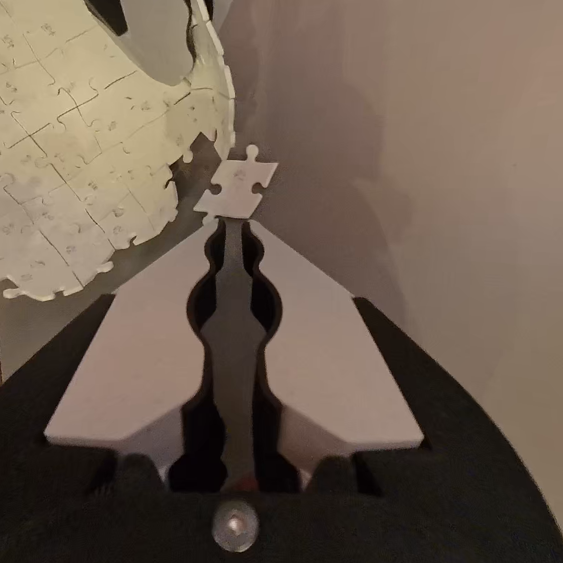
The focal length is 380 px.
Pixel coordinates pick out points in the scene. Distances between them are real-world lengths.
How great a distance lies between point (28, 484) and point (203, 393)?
3.0 cm

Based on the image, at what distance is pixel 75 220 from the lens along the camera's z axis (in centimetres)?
16.9

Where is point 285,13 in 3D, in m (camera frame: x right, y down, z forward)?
(0.001, -0.126, 0.174)

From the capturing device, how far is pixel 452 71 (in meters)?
0.156

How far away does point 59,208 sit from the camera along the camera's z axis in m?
0.169

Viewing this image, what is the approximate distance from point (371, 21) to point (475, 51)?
0.044m

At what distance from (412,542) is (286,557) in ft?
0.053

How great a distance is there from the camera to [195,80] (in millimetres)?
145

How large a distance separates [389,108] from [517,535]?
14.8cm

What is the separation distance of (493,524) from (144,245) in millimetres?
166

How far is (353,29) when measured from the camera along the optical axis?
167mm

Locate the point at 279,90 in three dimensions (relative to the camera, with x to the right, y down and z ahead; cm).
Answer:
(-0.2, -8.8, 17.3)

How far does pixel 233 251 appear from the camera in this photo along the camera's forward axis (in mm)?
172

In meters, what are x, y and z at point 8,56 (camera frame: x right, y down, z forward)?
(-0.113, -0.093, 0.140)

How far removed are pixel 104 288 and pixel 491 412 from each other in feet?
0.565

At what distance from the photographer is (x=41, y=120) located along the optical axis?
0.522ft

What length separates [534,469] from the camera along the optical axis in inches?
5.57

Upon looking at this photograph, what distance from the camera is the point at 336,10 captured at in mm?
169
